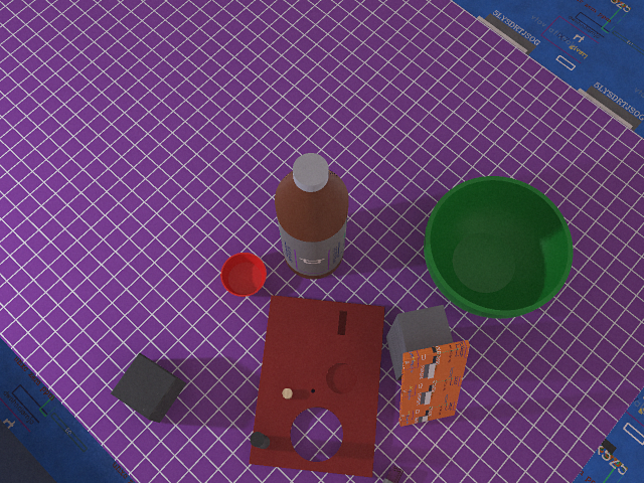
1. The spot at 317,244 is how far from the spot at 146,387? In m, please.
About 0.223m.
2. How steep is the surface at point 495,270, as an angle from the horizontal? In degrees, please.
About 0°.
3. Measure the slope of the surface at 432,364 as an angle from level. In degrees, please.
About 70°.
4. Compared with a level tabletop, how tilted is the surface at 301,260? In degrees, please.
About 90°.
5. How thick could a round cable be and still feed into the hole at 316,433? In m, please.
About 0.055m.
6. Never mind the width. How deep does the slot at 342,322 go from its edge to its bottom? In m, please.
About 0.006m.
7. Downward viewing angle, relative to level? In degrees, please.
About 71°.
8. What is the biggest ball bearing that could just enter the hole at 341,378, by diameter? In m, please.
About 0.032m.
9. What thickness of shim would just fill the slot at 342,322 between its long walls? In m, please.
About 0.008m.
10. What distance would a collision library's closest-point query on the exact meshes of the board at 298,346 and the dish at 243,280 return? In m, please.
About 0.014m.
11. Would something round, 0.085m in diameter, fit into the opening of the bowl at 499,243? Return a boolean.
True
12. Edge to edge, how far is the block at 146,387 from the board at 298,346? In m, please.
About 0.077m.
